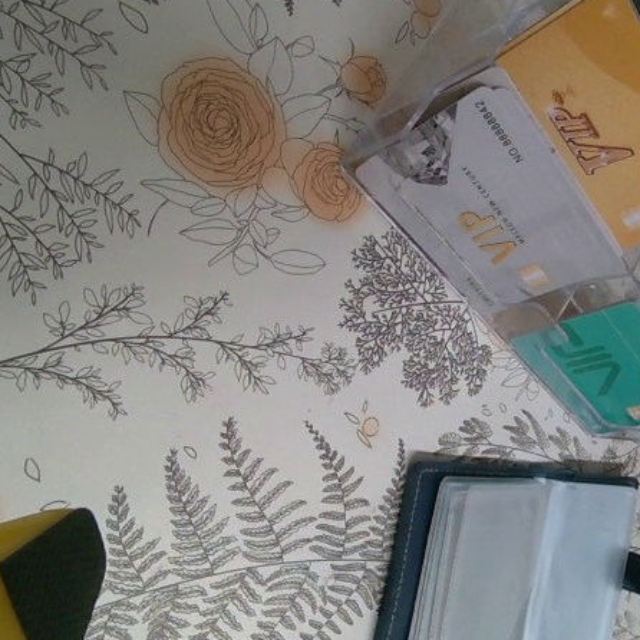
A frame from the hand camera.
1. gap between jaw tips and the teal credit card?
7.2 inches
